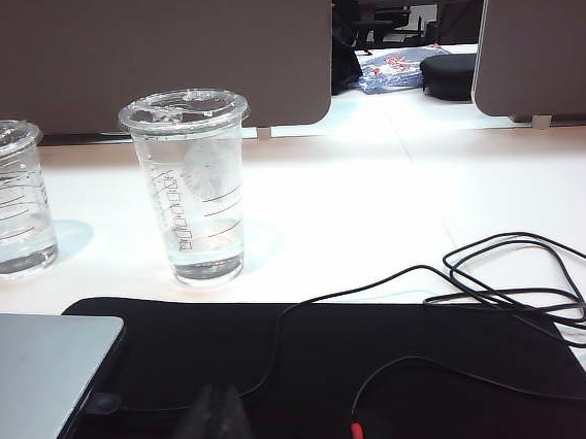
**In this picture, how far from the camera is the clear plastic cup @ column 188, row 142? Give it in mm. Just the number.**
325

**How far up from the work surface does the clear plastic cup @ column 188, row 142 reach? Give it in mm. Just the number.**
149

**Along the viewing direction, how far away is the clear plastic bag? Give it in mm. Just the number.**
938

